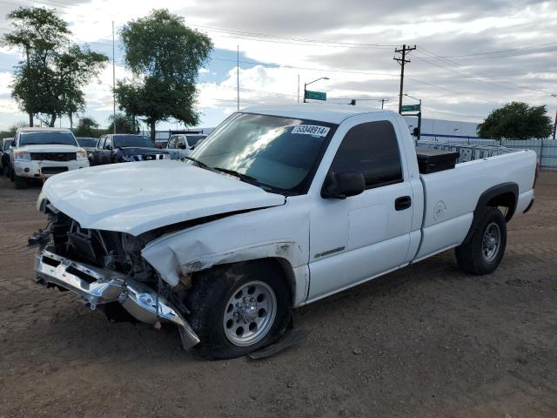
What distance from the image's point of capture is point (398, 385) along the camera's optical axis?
3.40 m

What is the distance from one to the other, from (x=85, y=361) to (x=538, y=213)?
10.6 metres

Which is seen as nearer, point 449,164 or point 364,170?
point 364,170

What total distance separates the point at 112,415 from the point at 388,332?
2.37m

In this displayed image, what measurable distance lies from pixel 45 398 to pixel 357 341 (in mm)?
2312

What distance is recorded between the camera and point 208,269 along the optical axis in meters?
3.39

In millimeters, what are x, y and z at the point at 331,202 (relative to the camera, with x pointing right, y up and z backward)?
(416, 52, -3900)

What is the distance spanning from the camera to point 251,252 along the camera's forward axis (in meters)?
3.41

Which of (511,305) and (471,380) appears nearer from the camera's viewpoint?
(471,380)

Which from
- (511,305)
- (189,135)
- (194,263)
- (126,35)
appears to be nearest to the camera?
(194,263)

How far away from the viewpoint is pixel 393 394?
328cm

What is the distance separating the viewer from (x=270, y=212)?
355cm

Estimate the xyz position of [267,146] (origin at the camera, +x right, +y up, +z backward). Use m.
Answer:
(-0.09, 0.53, -4.25)

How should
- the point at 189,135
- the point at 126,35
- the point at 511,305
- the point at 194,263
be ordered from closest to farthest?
the point at 194,263 < the point at 511,305 < the point at 189,135 < the point at 126,35

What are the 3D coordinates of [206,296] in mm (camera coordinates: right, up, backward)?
(-484, -590, -3332)

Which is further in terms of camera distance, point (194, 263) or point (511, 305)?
point (511, 305)

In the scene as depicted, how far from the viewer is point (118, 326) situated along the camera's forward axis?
4129mm

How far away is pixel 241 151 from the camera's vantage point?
4367 mm

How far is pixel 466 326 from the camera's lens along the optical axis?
14.5ft

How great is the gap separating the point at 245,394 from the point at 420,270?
3623mm

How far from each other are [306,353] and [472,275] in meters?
3.03

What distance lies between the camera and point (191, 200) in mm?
3342

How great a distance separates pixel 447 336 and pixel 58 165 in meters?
11.8
